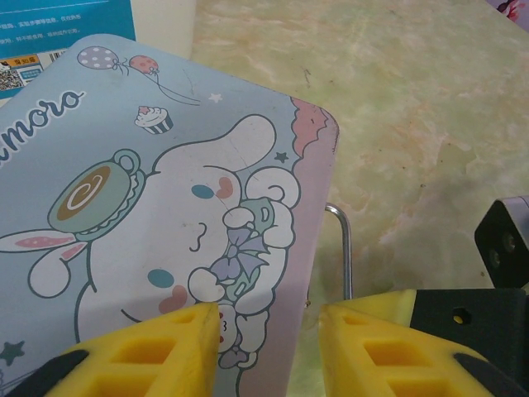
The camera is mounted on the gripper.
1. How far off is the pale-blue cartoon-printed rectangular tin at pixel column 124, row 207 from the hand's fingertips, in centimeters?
About 5.9 cm
